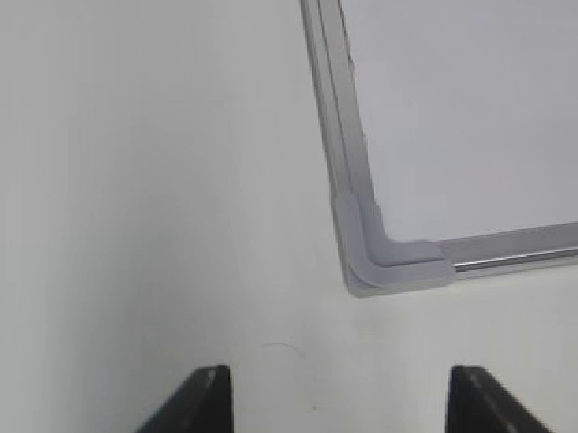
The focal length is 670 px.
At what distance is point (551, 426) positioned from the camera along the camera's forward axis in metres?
0.286

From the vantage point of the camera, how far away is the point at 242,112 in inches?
13.37

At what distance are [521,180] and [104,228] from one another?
0.200 meters

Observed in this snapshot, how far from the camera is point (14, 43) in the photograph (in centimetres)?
35.8

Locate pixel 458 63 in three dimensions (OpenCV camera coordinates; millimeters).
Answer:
(86, -77, 340)

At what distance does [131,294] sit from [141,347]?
2.5 centimetres

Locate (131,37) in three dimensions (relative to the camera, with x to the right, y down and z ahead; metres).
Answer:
(-0.081, -0.093, 0.356)

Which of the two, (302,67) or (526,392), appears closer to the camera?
(526,392)

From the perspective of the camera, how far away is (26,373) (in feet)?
0.991

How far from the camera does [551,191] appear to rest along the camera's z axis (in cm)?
31.6

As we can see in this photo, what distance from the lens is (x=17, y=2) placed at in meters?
0.366

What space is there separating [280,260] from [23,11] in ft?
0.630

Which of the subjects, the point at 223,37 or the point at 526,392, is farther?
the point at 223,37

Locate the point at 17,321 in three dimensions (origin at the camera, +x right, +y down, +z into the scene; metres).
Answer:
(-0.123, 0.048, 0.310)

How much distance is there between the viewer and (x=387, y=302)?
1.002 ft

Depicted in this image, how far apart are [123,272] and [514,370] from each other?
183mm

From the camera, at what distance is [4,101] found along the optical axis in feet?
1.138

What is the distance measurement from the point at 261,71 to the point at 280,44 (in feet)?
0.061

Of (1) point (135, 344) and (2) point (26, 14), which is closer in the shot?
(1) point (135, 344)

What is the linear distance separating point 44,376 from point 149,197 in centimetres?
9.3

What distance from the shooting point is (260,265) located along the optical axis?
1.028 feet
